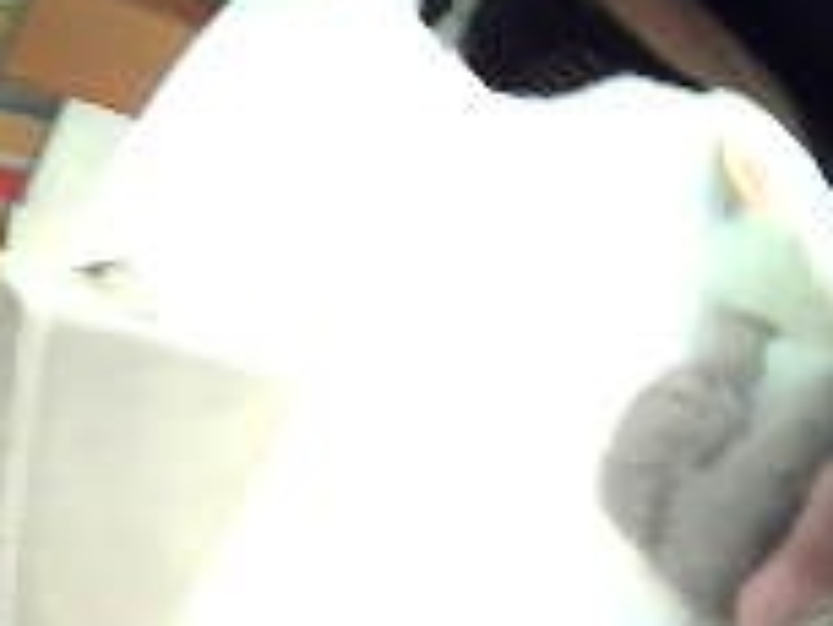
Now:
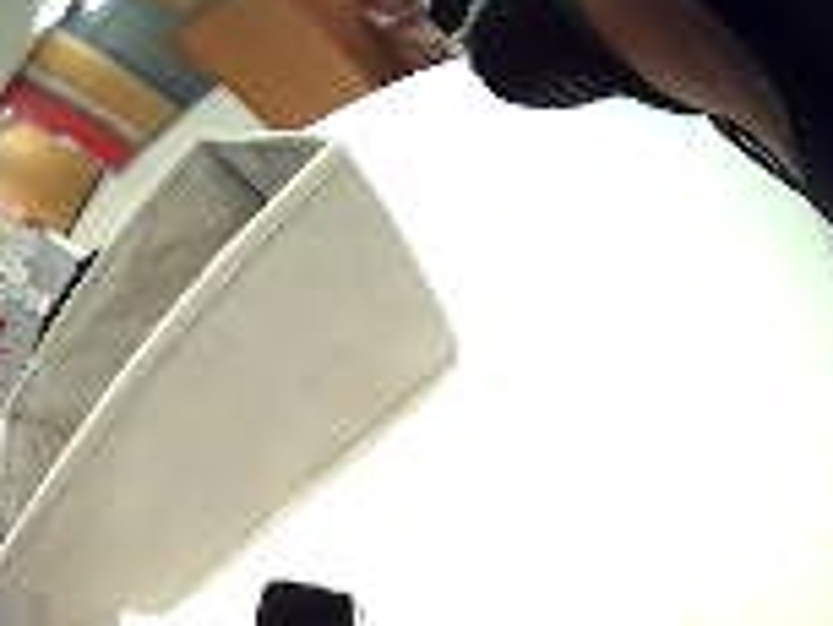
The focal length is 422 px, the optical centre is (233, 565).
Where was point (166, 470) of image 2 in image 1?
[75, 602]
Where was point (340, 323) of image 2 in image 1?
[138, 448]
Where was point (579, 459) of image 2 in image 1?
[417, 487]
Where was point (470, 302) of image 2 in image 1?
[285, 323]
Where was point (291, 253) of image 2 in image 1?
[51, 433]
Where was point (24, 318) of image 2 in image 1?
out of view
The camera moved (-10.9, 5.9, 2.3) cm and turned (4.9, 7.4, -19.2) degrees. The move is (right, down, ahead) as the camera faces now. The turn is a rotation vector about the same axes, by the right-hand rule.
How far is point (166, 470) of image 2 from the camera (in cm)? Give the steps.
Same point in image 1: (75, 602)
Lens distortion: small
Corrected for the turn = (75, 602) rotated by (-4.9, -7.4, 19.2) degrees = (-1, 574)
Disparity in x = -1 - 166 = -167 px
Pixels from centre = -1 - 233 = -234 px
Depth = (focal length · move right - pixels from centre · move ahead) / disparity = (422 · (-10.9) - (-234) · 2.3) / (-167) = (-4599.8 - (-538.2)) / (-167) = -4061.6 / (-167) = 24.3 cm
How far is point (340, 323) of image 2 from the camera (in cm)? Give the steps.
Same point in image 1: (138, 448)
Lens distortion: too large to triangulate
Depth ≈ 18.7 cm
